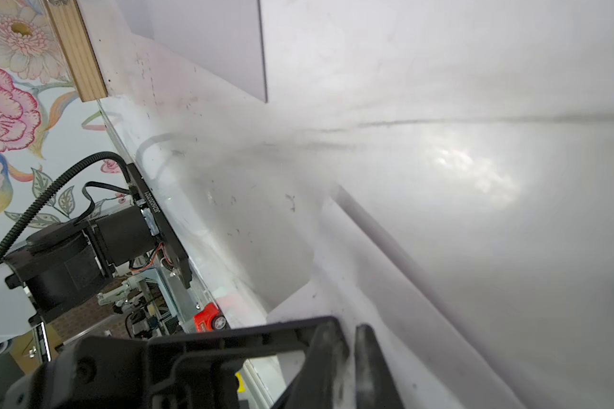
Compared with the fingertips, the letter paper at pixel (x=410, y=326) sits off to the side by 2.0 cm right.
